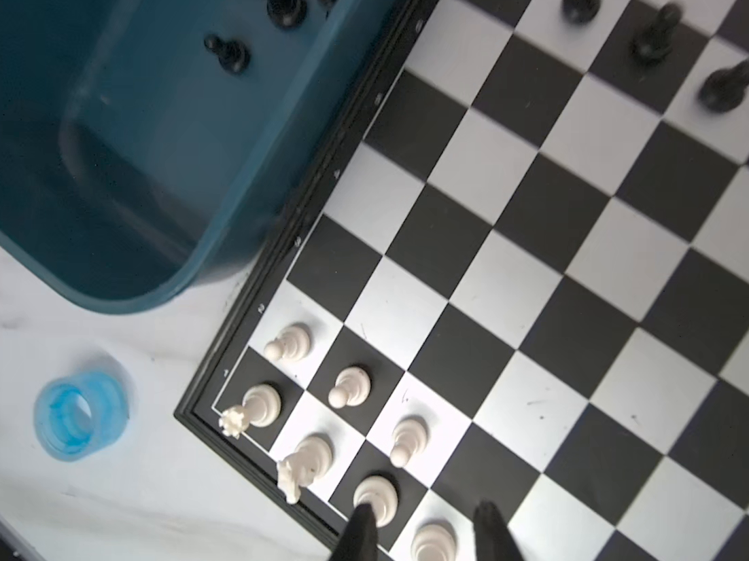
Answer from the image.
If the gripper must move toward the black chessmen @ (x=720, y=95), should it shift right or left in this view?
[a] right [b] left
a
Swinging the camera right or left: which one points it more away from the teal bin @ (x=122, y=160)?
[a] right [b] left
a
If I draw an arrow from the black chessmen to the gripper, does it point right or left?
[a] right [b] left
b
